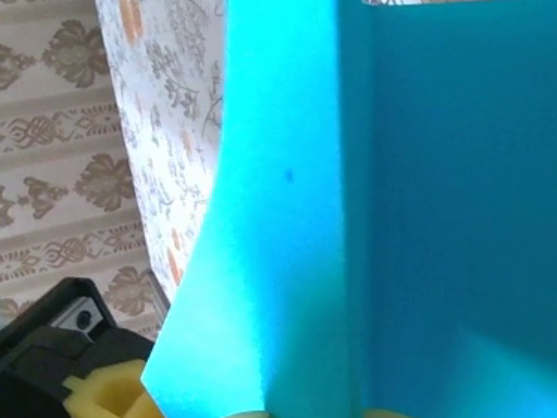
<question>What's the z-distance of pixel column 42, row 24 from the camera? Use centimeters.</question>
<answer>58.6 centimeters</answer>
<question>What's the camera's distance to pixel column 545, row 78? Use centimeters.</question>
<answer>8.1 centimeters</answer>
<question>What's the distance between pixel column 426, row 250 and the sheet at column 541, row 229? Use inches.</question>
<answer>0.9 inches</answer>
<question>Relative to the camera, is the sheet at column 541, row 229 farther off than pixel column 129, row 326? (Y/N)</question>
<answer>N</answer>
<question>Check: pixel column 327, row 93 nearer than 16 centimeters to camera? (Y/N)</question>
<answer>Y</answer>
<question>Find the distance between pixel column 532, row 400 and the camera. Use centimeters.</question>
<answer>9.6 centimeters</answer>
